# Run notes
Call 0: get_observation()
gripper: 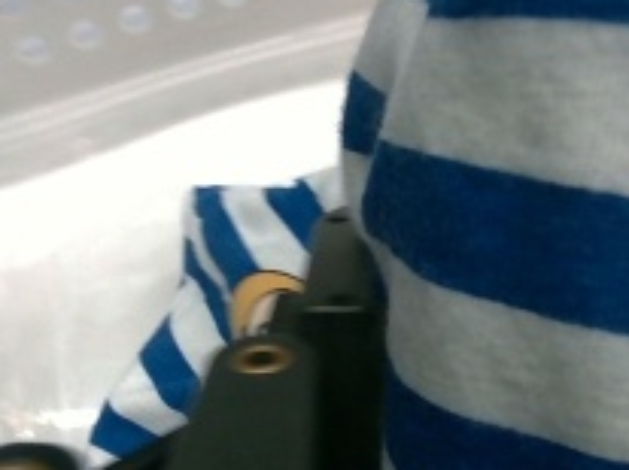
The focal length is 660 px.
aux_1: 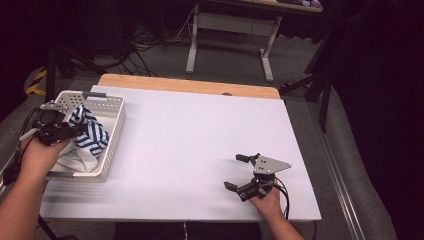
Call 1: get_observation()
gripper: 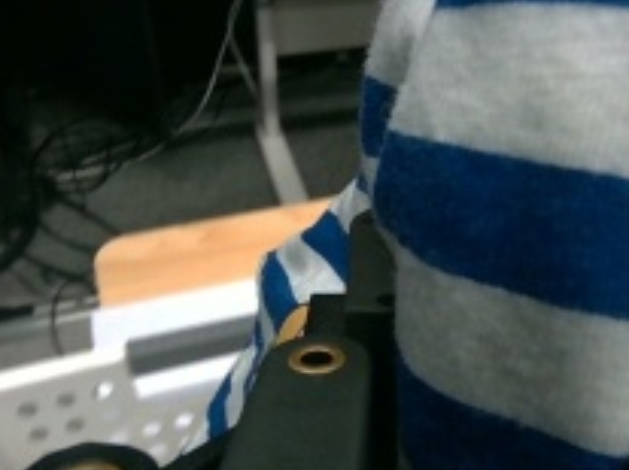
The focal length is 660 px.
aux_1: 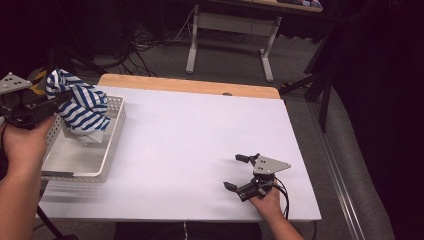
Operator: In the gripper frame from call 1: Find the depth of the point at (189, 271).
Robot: around 487 millimetres
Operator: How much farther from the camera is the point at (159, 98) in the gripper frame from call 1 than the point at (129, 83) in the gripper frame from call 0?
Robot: 1468 millimetres
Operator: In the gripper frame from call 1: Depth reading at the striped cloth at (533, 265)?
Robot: around 54 millimetres
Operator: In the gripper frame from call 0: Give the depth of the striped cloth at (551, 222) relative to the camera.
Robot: around 52 millimetres
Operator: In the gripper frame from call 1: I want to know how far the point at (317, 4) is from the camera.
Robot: around 1775 millimetres
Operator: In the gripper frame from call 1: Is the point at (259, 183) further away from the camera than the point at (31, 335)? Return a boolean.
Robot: true
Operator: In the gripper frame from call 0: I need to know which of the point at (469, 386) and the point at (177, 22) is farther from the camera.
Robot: the point at (177, 22)
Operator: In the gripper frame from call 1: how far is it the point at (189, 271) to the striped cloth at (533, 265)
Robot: around 447 millimetres
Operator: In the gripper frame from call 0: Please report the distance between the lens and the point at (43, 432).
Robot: around 172 millimetres
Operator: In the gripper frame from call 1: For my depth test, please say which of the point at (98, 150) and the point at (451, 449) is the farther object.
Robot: the point at (98, 150)
